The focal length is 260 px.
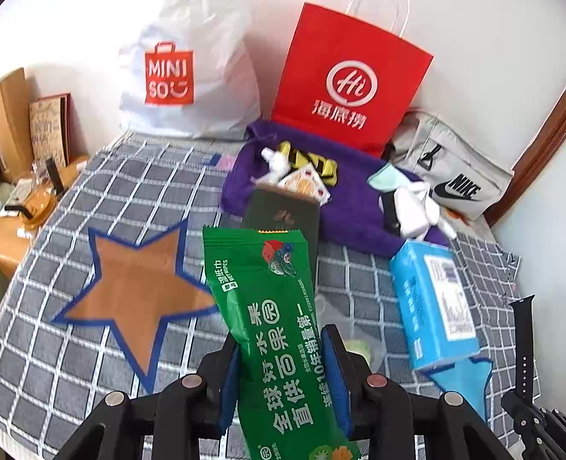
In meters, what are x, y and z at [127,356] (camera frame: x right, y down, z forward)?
(-0.145, 0.111, 0.190)

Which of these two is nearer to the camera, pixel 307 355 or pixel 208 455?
pixel 307 355

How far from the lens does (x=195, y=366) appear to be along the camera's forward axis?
0.20 m

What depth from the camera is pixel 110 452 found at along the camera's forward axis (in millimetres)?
35

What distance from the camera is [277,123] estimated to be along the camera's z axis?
0.45 meters

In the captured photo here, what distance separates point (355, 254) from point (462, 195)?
1.168ft

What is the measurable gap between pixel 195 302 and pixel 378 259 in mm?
249

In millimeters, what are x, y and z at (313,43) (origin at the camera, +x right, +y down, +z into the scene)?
(47, -302, 339)

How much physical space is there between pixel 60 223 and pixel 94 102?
1.505 ft

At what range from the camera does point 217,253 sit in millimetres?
107

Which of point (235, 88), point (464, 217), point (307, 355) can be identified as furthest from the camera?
point (464, 217)

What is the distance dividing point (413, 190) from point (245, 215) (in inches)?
12.24

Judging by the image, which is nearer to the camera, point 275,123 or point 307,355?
point 307,355

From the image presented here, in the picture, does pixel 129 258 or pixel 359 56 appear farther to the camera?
pixel 359 56

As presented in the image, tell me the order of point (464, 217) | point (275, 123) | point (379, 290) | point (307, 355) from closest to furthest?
point (307, 355) → point (379, 290) → point (275, 123) → point (464, 217)

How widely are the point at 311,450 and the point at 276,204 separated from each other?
23.1cm

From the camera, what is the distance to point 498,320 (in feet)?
1.13

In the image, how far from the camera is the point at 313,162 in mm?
418

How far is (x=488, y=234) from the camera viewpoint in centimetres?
54.4

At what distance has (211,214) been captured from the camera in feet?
1.05

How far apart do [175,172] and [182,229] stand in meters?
0.11

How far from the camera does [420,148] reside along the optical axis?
18.50 inches

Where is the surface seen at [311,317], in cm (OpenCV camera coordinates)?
(1.3, 3.8, 11.0)
